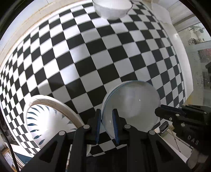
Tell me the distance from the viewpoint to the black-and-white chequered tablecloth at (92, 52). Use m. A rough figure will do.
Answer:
Looks like 0.18 meters.
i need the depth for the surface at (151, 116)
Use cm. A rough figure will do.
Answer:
I'd say 13 centimeters.
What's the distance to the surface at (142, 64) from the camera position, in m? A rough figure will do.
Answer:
Estimated at 0.19 meters.
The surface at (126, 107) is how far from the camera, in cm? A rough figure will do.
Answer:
16 centimeters.
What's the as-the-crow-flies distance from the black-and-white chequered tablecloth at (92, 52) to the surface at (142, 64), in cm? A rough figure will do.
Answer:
Best guess: 13 centimeters.
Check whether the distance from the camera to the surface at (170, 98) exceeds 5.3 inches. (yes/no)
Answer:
yes
